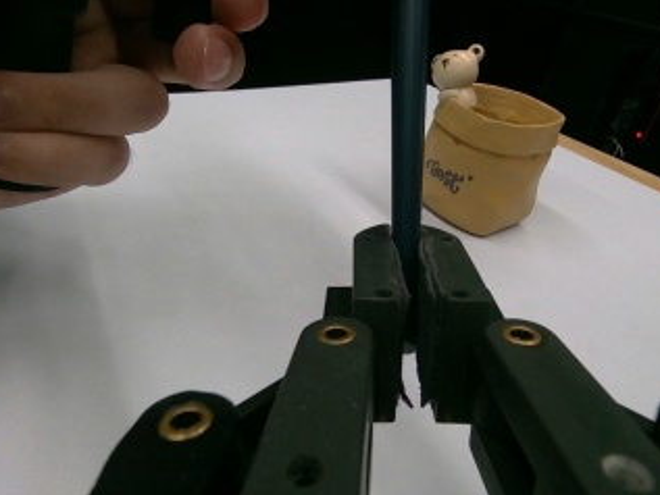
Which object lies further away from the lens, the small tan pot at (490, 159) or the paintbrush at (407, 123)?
The small tan pot sits farther back.
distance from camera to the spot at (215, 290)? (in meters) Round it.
I'd say 0.23 m.
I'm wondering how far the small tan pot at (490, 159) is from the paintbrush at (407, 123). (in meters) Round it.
Just about 0.20 m.
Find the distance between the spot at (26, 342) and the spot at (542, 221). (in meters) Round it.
I'd say 0.30 m.
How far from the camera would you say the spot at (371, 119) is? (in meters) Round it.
It's roughly 0.44 m from the lens.
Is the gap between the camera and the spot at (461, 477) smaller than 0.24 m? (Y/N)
Y.
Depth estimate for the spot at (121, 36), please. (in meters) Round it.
0.17 m.
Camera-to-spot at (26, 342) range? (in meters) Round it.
The spot at (26, 342) sits about 0.19 m away.
